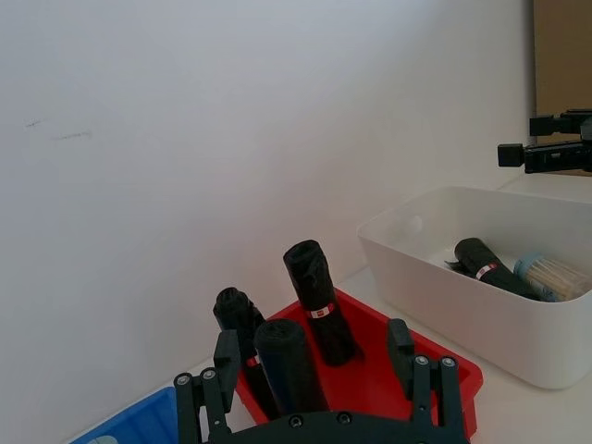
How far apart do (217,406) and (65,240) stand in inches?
14.82

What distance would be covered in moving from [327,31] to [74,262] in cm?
47.2

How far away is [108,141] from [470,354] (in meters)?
0.49

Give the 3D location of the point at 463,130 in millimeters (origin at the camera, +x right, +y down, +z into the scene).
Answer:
(333, -173, 727)

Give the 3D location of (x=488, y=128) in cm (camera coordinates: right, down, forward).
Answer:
(40.3, -18.8, 76.3)

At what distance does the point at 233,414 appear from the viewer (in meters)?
0.44

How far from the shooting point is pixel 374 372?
42.9cm

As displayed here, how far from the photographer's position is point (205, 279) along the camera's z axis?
0.52 meters

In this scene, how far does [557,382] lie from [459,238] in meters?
0.29

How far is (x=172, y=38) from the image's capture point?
0.45m

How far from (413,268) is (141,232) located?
343mm

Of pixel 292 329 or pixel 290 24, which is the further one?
pixel 290 24

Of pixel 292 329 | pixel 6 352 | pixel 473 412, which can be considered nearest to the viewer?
pixel 292 329

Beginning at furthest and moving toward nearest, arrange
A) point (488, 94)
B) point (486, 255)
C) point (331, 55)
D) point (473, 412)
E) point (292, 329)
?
point (488, 94) > point (331, 55) > point (486, 255) > point (473, 412) > point (292, 329)

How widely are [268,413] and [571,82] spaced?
816 millimetres

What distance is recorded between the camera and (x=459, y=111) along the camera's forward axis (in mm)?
711

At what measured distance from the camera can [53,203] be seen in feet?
1.36

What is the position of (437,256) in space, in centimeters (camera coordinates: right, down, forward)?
(23.4, 6.6, 60.7)

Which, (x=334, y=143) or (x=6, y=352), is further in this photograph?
(x=334, y=143)

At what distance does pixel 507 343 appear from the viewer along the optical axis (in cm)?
35.4

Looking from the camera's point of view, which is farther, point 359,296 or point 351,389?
point 359,296

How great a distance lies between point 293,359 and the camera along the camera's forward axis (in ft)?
0.91

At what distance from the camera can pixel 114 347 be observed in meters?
0.47
